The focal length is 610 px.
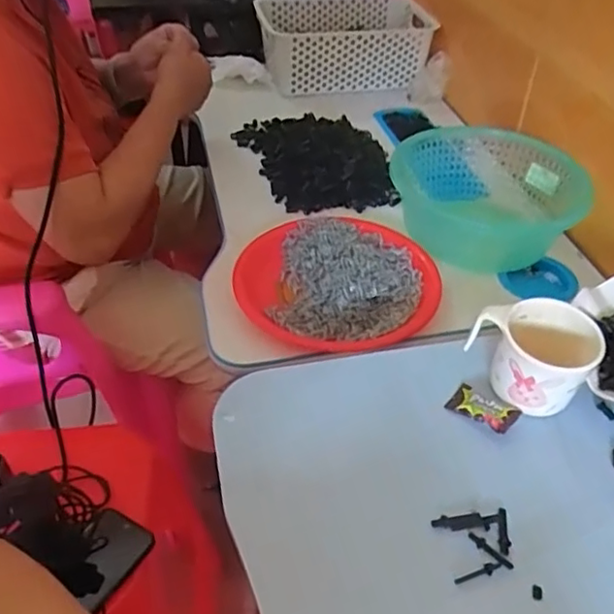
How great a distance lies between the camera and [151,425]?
3.390 feet

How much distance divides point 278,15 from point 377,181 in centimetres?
51.9

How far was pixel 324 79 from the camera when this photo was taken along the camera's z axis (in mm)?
1113

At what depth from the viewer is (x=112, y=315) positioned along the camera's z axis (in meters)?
0.905

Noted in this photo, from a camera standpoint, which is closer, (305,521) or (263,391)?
(305,521)

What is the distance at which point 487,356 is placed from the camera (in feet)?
1.708

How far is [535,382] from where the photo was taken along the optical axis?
45.7cm

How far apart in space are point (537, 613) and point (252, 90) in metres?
0.997

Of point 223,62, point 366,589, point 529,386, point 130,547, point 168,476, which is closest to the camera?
point 366,589

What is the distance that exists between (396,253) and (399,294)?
7.3 centimetres

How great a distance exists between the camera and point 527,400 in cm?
47.3

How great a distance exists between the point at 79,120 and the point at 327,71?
468 mm

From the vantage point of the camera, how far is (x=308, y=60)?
1069 millimetres

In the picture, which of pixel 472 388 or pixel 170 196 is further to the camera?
pixel 170 196

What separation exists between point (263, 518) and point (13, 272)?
1.947ft

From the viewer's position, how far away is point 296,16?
1.193 meters

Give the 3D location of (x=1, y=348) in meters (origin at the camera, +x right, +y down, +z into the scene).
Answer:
(-0.486, 0.067, 0.978)

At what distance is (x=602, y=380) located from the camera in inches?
19.79

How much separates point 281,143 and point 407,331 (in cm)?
45.2

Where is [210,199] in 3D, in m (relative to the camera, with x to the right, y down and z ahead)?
(-0.183, -0.203, 1.153)

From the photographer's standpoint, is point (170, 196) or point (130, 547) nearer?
point (130, 547)

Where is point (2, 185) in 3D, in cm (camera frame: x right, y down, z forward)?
(-36.0, -14.3, 73.0)

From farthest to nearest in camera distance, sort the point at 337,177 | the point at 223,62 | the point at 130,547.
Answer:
the point at 223,62 > the point at 337,177 > the point at 130,547
